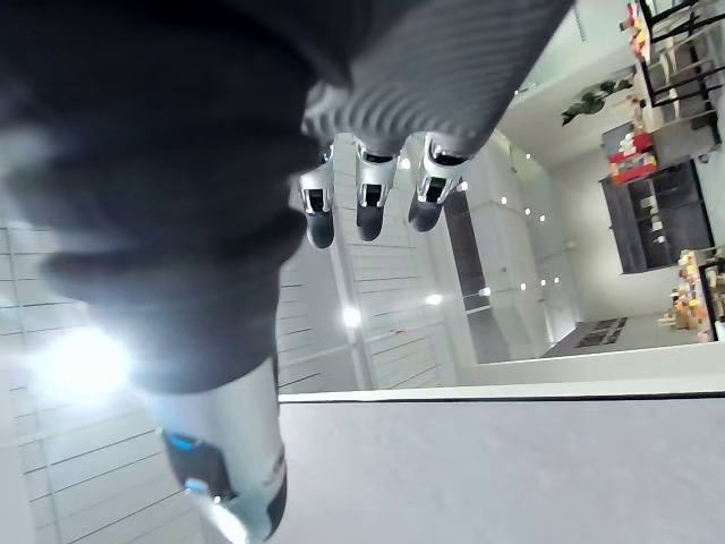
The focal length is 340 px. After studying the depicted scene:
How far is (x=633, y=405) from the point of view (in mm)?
493

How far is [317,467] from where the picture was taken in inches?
38.05

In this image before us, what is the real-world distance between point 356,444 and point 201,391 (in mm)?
853

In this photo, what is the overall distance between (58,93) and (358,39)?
0.040 m

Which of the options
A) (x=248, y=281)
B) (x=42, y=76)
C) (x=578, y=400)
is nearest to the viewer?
(x=42, y=76)

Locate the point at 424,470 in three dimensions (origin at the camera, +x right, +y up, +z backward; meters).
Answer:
(0.146, -0.385, -0.706)

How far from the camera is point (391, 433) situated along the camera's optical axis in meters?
0.753

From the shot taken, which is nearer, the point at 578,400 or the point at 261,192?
the point at 261,192

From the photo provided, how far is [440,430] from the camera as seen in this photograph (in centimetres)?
66.9

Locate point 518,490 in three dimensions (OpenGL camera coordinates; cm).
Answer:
(29.7, -37.0, -61.5)

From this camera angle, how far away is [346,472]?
0.885m

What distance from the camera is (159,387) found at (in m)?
0.071

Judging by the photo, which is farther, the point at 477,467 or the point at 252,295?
the point at 477,467

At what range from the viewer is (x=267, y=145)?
50mm

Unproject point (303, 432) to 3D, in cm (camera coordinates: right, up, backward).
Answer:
(-14.6, -42.6, -98.8)

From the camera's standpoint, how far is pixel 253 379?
0.076 m

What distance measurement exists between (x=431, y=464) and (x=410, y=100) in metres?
0.756

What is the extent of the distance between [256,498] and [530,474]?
67.0cm

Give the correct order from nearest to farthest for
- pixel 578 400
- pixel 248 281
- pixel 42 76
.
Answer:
1. pixel 42 76
2. pixel 248 281
3. pixel 578 400

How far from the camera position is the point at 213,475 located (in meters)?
0.079

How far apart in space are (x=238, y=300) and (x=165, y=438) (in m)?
0.040

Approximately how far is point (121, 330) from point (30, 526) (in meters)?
1.905

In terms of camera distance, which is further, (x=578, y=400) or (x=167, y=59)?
(x=578, y=400)
